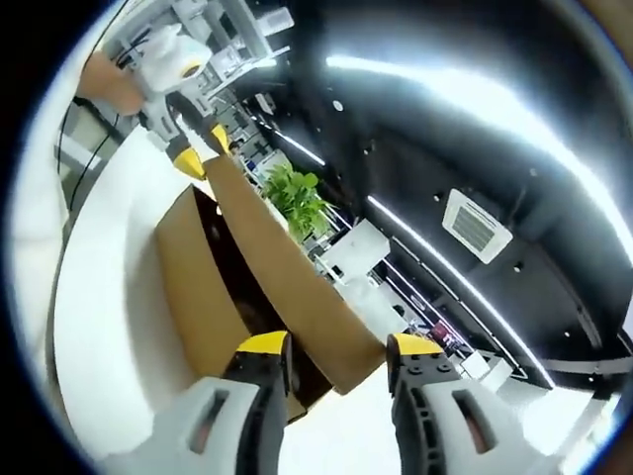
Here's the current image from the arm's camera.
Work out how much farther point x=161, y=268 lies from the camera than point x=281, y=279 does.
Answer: 5.7 cm
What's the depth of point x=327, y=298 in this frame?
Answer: 12.4 cm
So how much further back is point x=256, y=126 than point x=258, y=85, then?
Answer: 104.3 cm
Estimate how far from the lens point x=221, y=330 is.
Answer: 14.0 cm
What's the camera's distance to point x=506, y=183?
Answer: 156.0 cm
